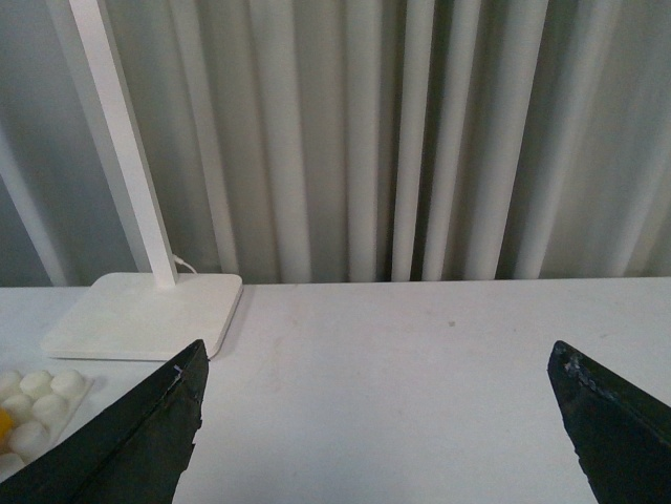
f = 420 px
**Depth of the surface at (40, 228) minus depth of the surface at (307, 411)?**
19.8 cm farther.

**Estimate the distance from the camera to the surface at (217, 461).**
It's 36.4 cm away.

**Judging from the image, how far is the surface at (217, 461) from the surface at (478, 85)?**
Straight line: 50.4 cm.

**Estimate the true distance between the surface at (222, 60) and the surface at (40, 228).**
Estimated: 37.0 cm.

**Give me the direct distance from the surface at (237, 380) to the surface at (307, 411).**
Roughly 8.7 cm.

